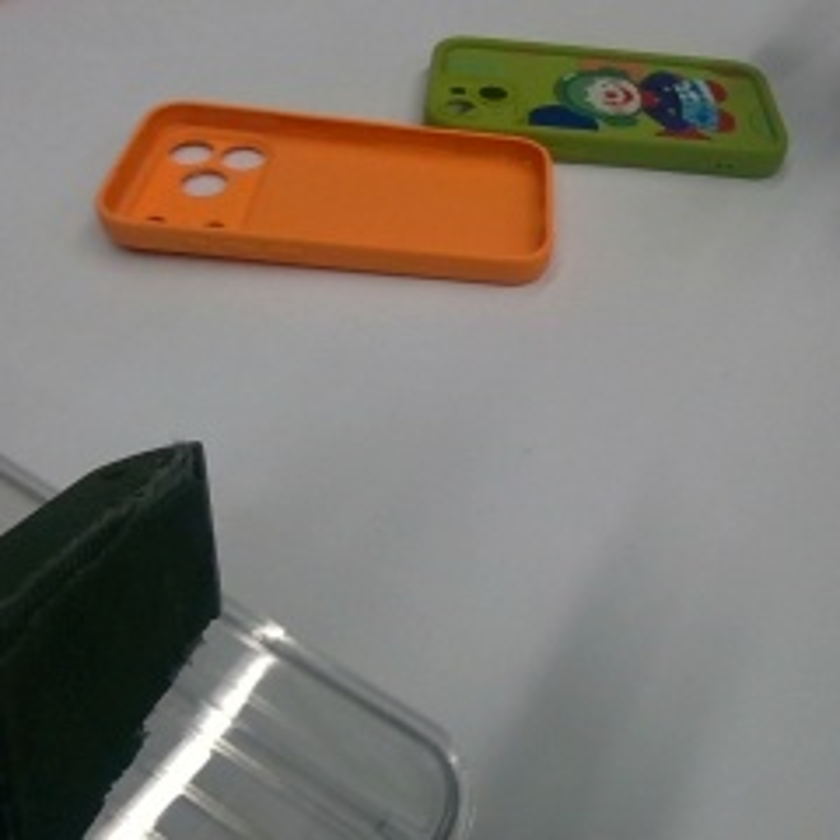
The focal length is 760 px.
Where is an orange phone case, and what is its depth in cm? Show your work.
Pixel: (243, 183)
Opposite edges: (112, 170), (551, 212)
Size in pixels = √((551 - 112)² + (212 - 170)²) = 441 px
Actual size ≈ 15.6 cm
Distance from the camera = focal length · actual size / size in pixels = 760 · 15.6 / 441 = 26.9 cm
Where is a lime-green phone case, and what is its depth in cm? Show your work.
Pixel: (617, 106)
Opposite edges: (428, 90), (783, 123)
Size in pixels = √((783 - 428)² + (123 - 90)²) = 357 px
Actual size ≈ 15.0 cm
Distance from the camera = focal length · actual size / size in pixels = 760 · 15.0 / 357 = 31.9 cm
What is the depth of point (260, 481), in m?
0.21
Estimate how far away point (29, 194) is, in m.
0.27
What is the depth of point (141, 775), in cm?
15.9
